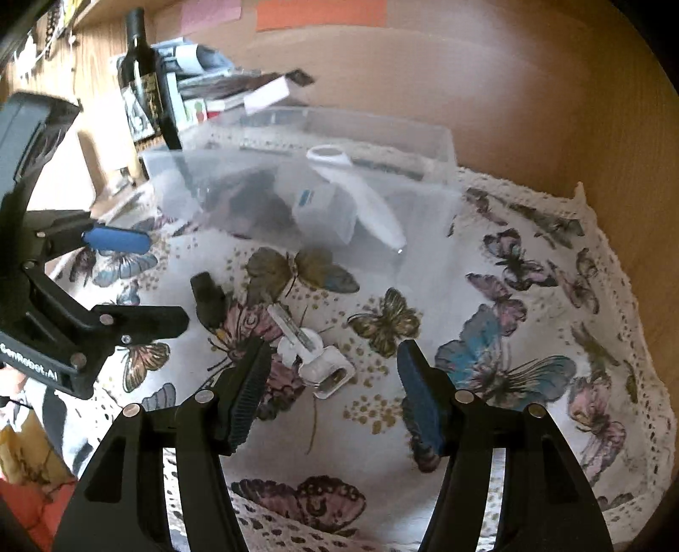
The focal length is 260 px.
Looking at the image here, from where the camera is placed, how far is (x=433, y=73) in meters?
0.26

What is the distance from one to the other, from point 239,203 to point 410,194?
11.6 centimetres

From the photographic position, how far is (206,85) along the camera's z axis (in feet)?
0.83

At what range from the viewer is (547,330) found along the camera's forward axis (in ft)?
0.45

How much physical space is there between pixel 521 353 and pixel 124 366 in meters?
0.25

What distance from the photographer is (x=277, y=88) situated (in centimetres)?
27.8

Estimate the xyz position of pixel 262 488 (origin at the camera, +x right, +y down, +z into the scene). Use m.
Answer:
(-0.030, 0.090, 0.084)

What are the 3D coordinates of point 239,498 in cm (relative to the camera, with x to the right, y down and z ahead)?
(-4.0, 9.4, 8.0)

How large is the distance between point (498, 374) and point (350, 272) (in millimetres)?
114

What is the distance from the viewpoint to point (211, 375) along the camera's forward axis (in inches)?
4.79

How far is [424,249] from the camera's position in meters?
0.14

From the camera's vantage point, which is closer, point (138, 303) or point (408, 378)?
point (408, 378)

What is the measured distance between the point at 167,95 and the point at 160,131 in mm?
58

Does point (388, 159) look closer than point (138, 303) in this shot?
No

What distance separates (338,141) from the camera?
0.30 metres

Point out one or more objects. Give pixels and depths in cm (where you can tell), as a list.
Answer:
- dark wine bottle (147, 80)
- clear plastic bin (382, 144)
- small white box (323, 207): 14.8 cm

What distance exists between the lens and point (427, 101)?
291 millimetres
